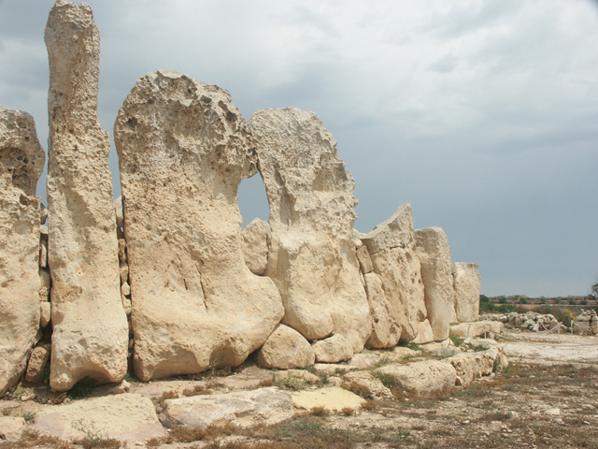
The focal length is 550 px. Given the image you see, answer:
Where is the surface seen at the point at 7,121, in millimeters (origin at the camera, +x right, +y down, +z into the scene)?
(-3193, -1133, 6027)

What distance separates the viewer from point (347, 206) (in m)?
9.44

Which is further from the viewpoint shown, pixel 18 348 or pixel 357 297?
pixel 357 297

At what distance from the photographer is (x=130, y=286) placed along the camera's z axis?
6.66 meters

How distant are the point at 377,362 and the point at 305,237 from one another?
2252 millimetres

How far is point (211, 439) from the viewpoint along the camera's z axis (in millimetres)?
4785

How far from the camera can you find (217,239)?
23.9 ft

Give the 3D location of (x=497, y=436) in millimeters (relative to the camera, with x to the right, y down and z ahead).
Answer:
(1878, 2001, 5195)

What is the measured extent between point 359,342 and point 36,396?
485cm

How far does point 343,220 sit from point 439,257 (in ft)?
10.7

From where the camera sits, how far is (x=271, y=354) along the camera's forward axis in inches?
291

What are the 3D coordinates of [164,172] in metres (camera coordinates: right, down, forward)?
(-1.76, -0.68, 7.20)

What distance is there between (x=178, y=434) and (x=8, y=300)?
7.71 feet

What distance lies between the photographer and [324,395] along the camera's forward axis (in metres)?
6.36

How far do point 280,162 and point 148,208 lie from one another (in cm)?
256

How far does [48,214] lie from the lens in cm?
622

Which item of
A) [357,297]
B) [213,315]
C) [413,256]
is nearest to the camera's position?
[213,315]

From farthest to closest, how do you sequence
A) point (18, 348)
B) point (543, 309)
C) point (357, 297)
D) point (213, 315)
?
point (543, 309)
point (357, 297)
point (213, 315)
point (18, 348)

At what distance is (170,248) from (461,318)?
12.6m

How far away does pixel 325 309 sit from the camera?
334 inches

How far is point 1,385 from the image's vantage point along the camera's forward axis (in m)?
5.48

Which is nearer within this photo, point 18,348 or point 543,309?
point 18,348

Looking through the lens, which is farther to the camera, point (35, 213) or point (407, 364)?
point (407, 364)
